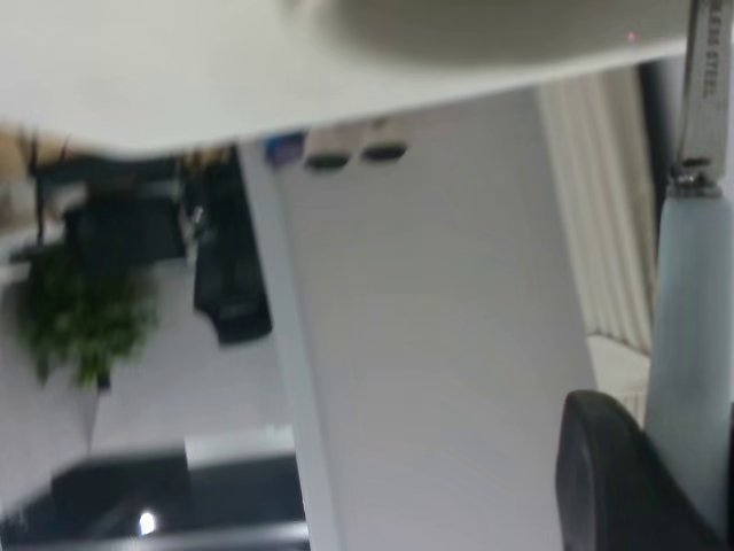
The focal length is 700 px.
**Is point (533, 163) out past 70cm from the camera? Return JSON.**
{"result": true}

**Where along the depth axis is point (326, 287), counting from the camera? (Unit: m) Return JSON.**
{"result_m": 1.649}

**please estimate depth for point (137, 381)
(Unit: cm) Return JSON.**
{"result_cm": 534.2}

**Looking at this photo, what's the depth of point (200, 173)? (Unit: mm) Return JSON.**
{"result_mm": 3340}

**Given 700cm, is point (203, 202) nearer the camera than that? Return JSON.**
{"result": true}

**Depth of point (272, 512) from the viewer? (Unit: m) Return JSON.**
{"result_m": 5.272}

